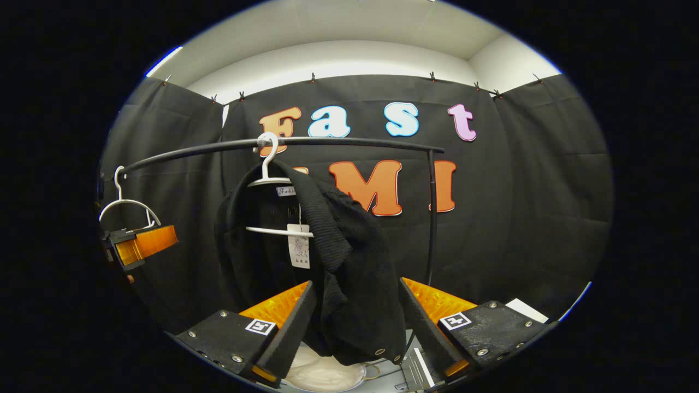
Who is nearer to the camera, the point at column 232, row 245 or the point at column 407, row 162? Return JSON.
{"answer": "point at column 232, row 245"}
What's the straight distance from the point at column 232, row 245 over to the point at column 437, row 285 in inches? A rough figure will do. Return JSON.
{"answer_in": 46}
i need the depth for the point at column 448, row 200
Report lengths in inches. A rough figure will do. Return JSON.
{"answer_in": 34}
From the camera, how far is the point at column 377, row 200 in inches? A rough figure will do. Return JSON.
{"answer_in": 35}
Determine whether the point at column 477, row 227 is located at a distance greater than 10 inches from the camera. Return JSON.
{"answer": true}
